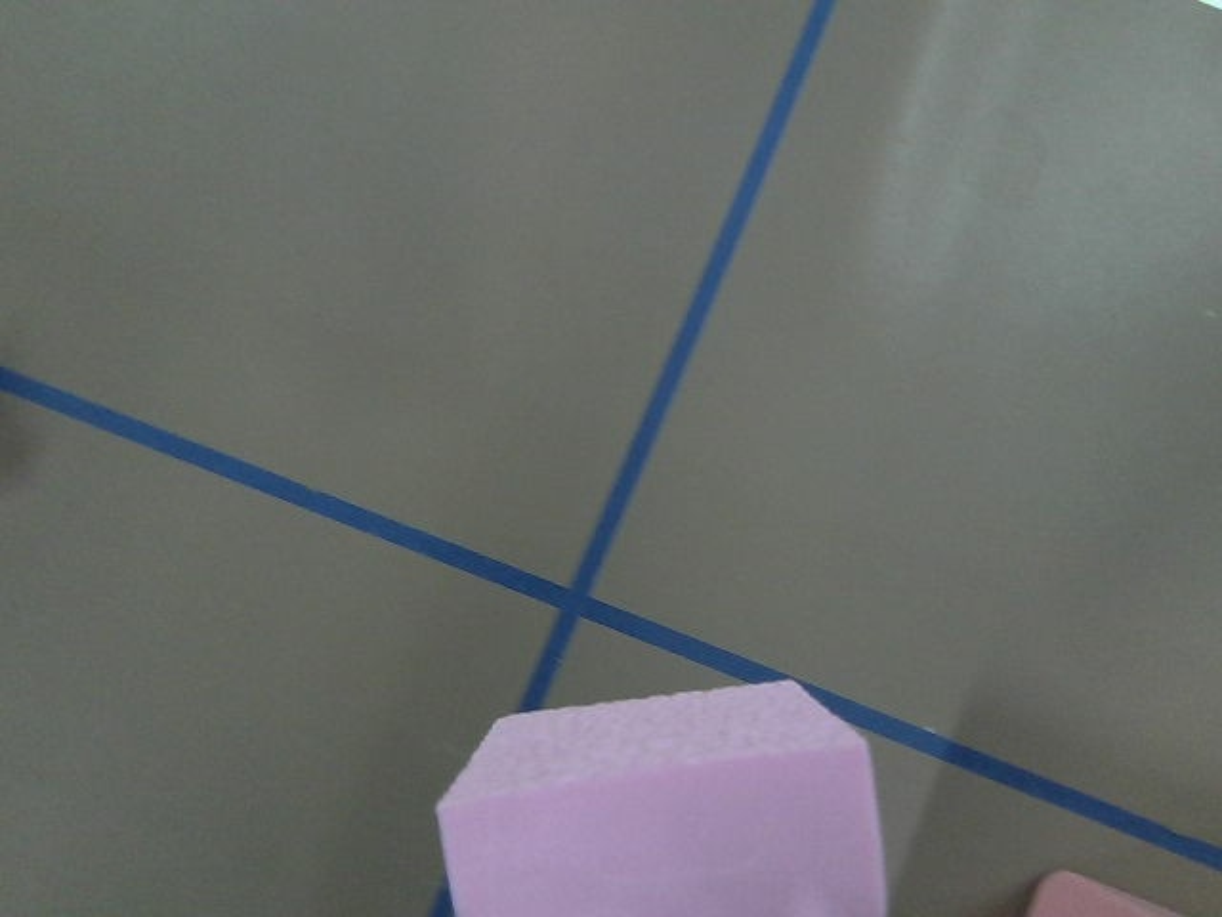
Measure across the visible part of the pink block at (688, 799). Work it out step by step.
Actual span ≈ 5.5 cm
Edge pixels: (442, 799), (875, 799)
Span in pixels = 875 − 442 = 433 px
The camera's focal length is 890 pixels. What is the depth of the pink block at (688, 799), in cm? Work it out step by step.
Depth = focal length × actual span / span in pixels = 890 × 5.5 / 433 = 11.3 cm
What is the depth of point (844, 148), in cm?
43.8
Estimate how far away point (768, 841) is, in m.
0.11
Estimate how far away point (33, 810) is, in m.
0.39
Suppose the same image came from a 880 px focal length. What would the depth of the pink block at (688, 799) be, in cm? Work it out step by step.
Depth = focal length × actual span / span in pixels = 880 × 5.5 / 433 = 11.2 cm
